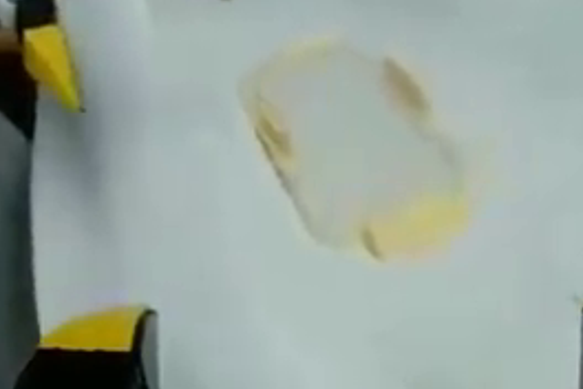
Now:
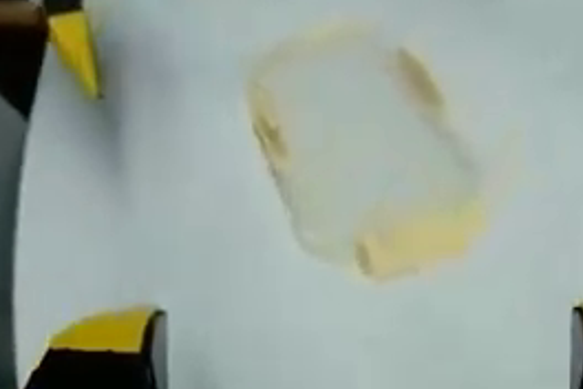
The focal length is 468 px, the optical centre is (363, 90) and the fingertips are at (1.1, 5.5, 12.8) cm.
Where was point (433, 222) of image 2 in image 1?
[428, 214]
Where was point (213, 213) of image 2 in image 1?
[224, 211]
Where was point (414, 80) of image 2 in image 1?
[399, 87]
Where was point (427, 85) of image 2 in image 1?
[412, 91]
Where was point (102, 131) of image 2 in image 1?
[104, 142]
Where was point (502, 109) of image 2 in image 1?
[481, 111]
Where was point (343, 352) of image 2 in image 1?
[360, 328]
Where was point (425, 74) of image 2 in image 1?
[410, 81]
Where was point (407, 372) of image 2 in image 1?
[419, 342]
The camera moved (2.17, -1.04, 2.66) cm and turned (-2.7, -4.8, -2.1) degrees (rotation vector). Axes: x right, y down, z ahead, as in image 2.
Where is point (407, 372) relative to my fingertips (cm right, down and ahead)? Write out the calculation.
In image 1: (419, 342)
Lens distortion: too large to triangulate
Depth by eye: about 17.4 cm
Right of the camera: about 1.9 cm
Down from the camera: about 12.1 cm
Offset = (right, down, depth) - fingertips = (1.9, 12.1, 17.4) - (1.1, 5.5, 12.8) = (0.8, 6.6, 4.6) cm
Between the fingers? no
